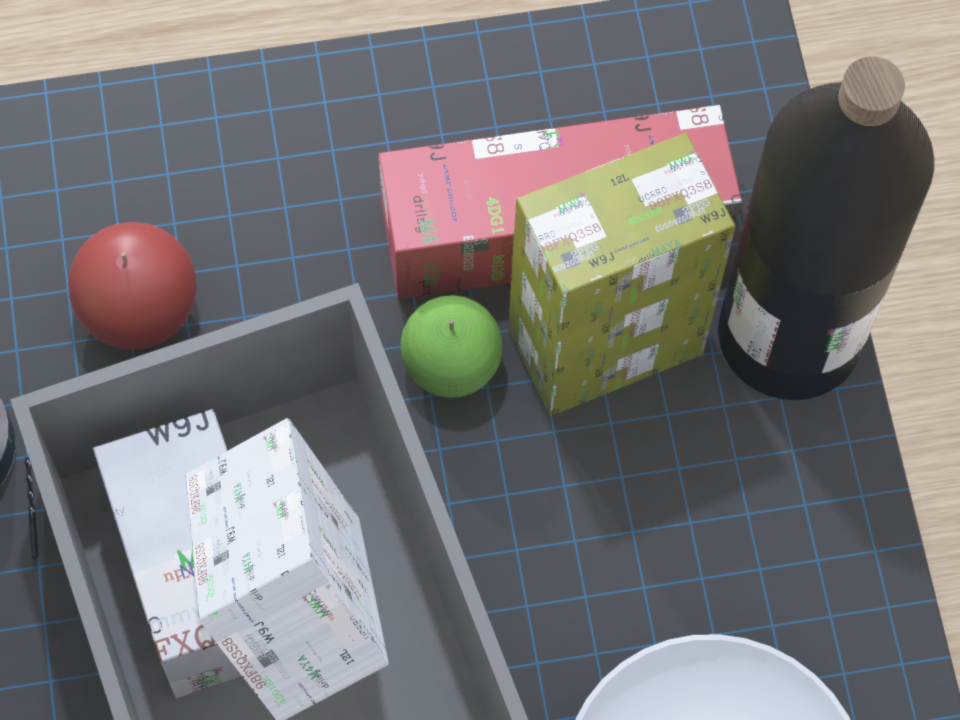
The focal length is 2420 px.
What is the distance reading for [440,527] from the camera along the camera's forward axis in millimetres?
1288

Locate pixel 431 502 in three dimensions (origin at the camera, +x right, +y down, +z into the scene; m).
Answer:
(-0.026, 0.076, 1.293)

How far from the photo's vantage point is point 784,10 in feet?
5.080

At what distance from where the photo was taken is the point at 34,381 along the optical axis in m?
1.446

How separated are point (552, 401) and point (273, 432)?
0.214m

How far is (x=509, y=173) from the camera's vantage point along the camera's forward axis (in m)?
1.424

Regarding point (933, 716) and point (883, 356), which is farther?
point (883, 356)

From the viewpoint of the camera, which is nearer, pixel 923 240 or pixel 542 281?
pixel 542 281

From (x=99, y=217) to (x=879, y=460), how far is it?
0.496 m

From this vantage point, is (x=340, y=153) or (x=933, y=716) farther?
(x=340, y=153)

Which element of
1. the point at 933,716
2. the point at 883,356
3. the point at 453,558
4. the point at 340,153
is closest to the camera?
the point at 453,558

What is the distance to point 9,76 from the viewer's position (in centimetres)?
220.9

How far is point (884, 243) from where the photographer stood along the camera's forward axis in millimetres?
1252

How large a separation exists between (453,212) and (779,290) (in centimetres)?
20.9

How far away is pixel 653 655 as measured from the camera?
1349mm

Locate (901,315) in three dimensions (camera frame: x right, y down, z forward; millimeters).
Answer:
(371, -39, 2129)

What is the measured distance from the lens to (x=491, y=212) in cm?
141.5

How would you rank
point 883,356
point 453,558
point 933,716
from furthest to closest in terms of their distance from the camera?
point 883,356 > point 933,716 > point 453,558

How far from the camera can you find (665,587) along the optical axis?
4.598ft

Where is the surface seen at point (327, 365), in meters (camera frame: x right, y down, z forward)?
(-0.089, 0.003, 1.411)

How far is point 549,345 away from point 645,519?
130 millimetres

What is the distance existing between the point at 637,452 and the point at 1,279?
40.0 centimetres

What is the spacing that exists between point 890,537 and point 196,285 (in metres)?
0.435
